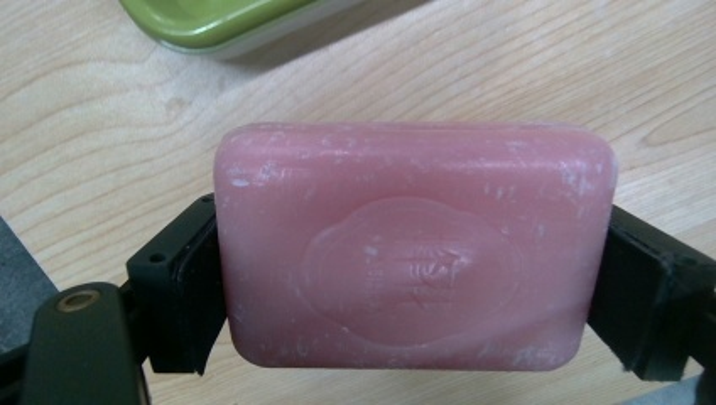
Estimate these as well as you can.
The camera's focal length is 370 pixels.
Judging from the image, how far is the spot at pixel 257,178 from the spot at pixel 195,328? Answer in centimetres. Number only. 3.2
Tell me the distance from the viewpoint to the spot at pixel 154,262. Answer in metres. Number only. 0.066
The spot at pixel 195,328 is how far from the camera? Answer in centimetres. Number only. 7.0
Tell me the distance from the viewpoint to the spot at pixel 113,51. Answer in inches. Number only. 5.6
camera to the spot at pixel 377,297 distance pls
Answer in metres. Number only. 0.069
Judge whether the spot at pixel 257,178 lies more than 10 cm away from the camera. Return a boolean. false
